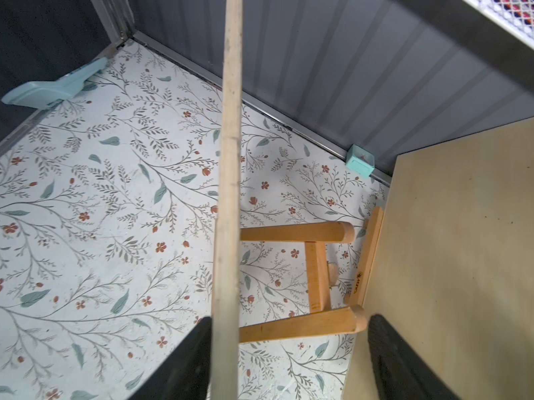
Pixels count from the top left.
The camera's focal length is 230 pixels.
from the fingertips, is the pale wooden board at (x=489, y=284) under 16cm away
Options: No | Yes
No

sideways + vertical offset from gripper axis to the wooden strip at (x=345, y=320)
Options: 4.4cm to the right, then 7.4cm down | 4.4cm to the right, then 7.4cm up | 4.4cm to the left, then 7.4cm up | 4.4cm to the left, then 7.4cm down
4.4cm to the right, then 7.4cm down

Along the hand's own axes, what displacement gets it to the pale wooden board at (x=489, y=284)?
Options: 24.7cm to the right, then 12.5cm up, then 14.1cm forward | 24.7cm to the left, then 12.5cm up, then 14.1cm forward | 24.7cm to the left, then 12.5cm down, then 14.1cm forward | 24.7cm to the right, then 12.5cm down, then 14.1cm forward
24.7cm to the right, then 12.5cm down, then 14.1cm forward

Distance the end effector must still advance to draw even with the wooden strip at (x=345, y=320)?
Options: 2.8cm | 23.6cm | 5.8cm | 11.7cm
5.8cm

